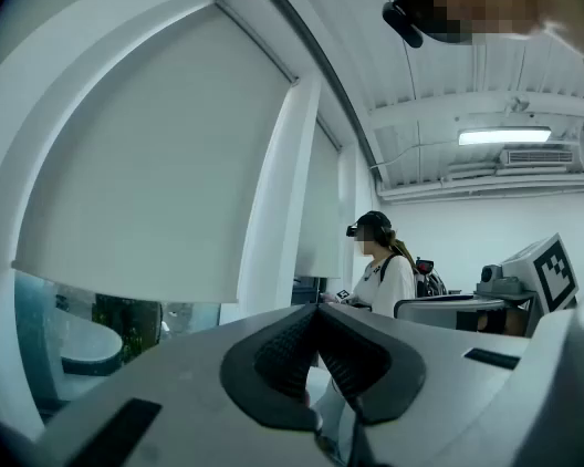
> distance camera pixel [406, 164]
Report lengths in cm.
205.0 cm
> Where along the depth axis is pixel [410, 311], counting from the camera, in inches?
5.2 in
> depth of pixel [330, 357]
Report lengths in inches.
3.5 in
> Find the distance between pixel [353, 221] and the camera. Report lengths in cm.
140.5 cm
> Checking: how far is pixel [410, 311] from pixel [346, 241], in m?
1.311 m
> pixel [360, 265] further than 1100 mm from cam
yes
